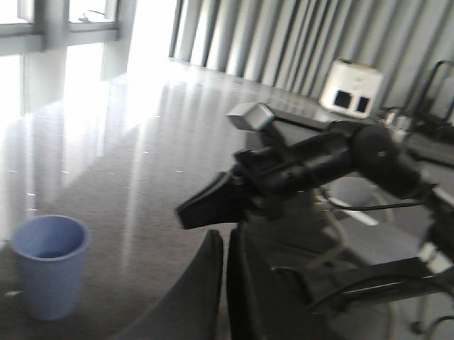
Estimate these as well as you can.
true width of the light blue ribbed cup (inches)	2.9
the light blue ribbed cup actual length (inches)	4.7
